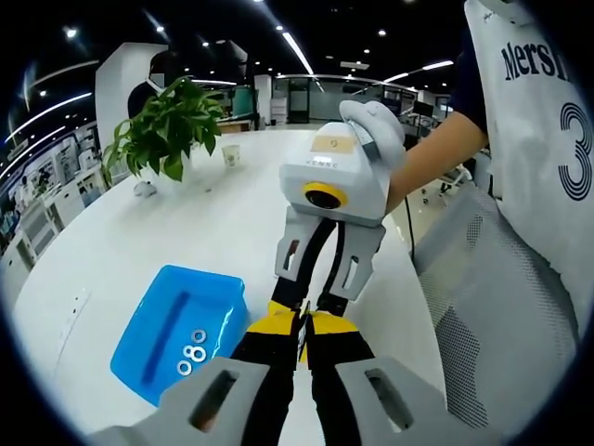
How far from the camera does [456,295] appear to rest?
0.661ft

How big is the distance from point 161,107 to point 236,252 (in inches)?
17.71

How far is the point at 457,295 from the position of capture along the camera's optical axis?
199mm

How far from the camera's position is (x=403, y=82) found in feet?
13.907

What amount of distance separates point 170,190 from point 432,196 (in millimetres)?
2775

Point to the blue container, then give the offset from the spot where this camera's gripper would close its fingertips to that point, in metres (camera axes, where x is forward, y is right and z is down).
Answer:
(158, 321), offset (0.061, -0.183, 0.064)

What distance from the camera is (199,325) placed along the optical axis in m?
0.197

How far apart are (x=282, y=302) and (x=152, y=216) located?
467 mm

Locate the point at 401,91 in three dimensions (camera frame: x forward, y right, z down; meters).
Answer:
(4.445, 3.110, -4.095)

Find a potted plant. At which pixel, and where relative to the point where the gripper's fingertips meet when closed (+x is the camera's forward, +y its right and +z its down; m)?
(167, 125), offset (0.203, -0.297, -0.275)

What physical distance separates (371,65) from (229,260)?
6170 millimetres

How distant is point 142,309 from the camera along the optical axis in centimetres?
15.5

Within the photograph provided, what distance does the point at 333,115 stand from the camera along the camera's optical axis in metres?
5.436

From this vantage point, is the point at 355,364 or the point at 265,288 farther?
the point at 265,288

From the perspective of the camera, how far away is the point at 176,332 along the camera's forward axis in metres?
0.182

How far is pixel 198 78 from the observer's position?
365.0 centimetres

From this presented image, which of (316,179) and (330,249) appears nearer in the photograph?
(316,179)

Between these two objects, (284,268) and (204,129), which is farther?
(204,129)

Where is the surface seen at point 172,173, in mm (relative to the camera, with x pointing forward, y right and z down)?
(408, -325, -129)
